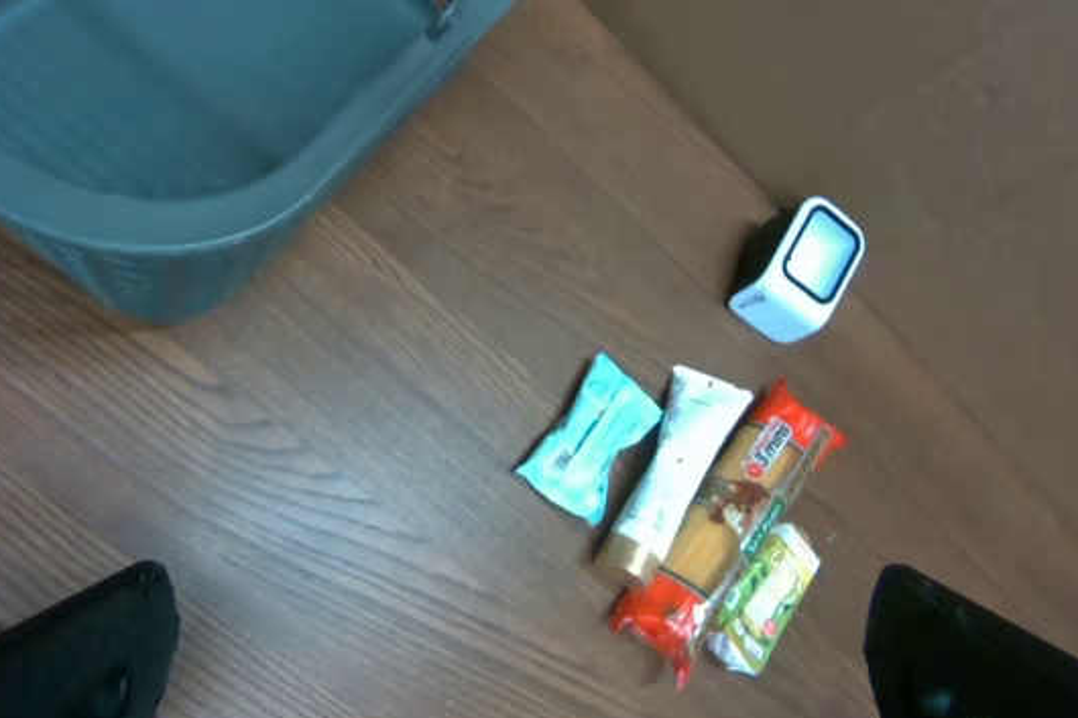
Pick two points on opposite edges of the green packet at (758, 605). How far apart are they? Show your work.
Real size ≈ 13.9 cm
Edges: (727, 664), (800, 530)
Apparent size = √((800 − 727)² + (664 − 530)²) = 153 px
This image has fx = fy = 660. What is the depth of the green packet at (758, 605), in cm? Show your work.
Distance from the camera = focal length × real size ÷ apparent size = 660 × 13.9 ÷ 153 = 60.0 cm
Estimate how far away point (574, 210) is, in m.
0.625
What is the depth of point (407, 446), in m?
0.506
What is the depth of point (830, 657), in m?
0.646
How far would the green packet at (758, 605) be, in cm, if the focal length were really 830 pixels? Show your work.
Distance from the camera = focal length × real size ÷ apparent size = 830 × 13.9 ÷ 153 = 75.4 cm
